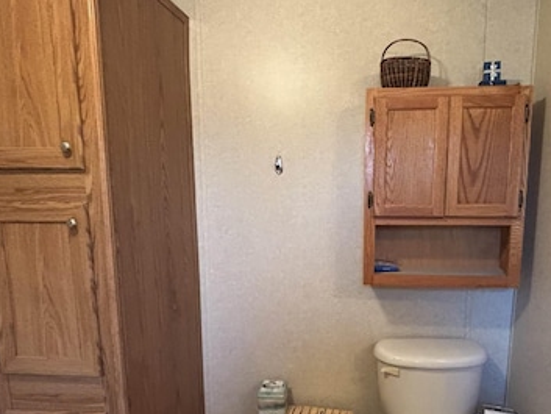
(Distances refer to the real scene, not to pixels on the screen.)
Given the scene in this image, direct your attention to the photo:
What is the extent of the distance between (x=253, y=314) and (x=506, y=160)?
130cm

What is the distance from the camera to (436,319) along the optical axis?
1.67m

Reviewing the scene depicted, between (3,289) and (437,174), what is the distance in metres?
1.52

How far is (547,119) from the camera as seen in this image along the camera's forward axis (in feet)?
4.60

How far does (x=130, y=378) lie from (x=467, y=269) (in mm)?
1389

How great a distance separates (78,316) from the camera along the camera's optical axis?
1308 mm

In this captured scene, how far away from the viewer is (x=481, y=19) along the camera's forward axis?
160 cm

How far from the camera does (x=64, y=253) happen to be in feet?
4.27

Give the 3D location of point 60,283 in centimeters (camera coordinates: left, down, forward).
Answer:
(66, 25, 131)

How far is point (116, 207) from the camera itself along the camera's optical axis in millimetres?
1307

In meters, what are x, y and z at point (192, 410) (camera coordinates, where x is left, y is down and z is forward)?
(0.38, 0.96, 1.81)

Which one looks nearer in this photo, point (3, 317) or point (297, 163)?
point (3, 317)

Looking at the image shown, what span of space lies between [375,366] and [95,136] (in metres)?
1.47

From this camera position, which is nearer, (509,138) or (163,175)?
(509,138)

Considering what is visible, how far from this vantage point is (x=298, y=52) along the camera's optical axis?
5.88 ft

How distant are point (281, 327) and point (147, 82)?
3.87ft

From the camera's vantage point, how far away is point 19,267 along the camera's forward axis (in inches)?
52.7

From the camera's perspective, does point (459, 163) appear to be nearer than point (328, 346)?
Yes

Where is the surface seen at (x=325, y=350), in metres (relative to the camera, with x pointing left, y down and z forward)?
(-0.25, 0.71, 1.81)

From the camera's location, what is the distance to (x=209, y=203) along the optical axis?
191 centimetres

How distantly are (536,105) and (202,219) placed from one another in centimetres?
153
